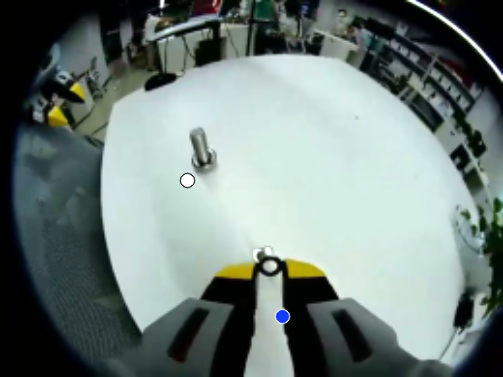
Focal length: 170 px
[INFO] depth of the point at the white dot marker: 0.224 metres
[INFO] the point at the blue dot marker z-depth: 0.150 metres
